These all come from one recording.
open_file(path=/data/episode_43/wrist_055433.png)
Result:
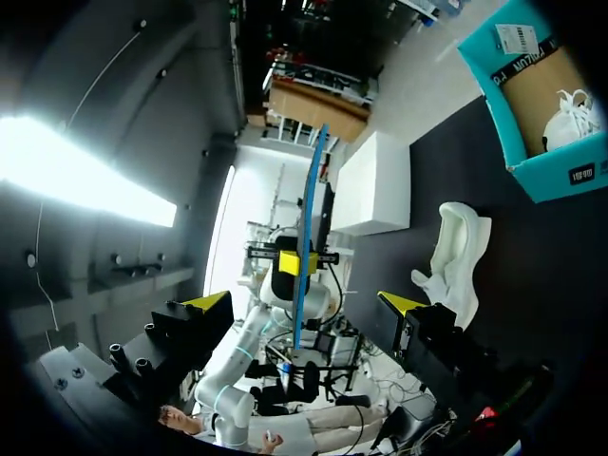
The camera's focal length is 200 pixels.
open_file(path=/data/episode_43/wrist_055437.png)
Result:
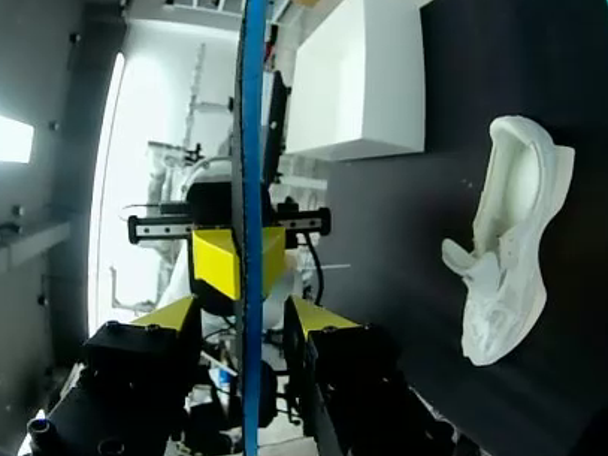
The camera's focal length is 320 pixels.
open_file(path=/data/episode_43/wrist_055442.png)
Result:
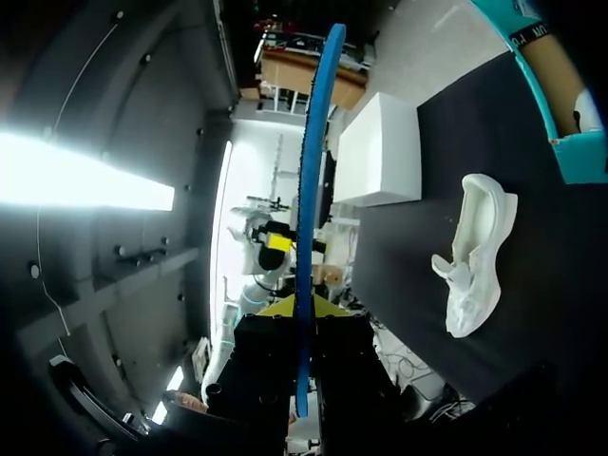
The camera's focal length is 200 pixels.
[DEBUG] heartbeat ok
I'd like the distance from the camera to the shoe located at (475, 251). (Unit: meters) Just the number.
0.21
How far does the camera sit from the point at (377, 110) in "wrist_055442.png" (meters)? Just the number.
0.47
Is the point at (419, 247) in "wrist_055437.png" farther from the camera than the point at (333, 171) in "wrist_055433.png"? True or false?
false
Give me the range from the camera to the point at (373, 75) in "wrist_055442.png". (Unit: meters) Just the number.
2.36
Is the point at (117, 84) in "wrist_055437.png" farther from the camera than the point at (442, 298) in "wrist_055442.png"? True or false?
true
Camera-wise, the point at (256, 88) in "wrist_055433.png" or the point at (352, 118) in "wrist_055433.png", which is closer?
point at (352, 118) in "wrist_055433.png"
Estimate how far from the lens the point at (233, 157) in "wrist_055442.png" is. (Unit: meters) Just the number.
4.80
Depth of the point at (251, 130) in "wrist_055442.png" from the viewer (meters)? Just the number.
4.83
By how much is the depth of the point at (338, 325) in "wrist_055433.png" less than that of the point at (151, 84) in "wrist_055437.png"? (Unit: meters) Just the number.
1.96
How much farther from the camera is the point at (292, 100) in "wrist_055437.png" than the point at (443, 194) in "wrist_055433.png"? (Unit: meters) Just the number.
0.37
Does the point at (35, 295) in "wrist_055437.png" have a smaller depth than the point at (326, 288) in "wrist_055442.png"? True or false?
false
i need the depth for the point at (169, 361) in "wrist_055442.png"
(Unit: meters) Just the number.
3.08
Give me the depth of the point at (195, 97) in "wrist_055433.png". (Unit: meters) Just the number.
3.18
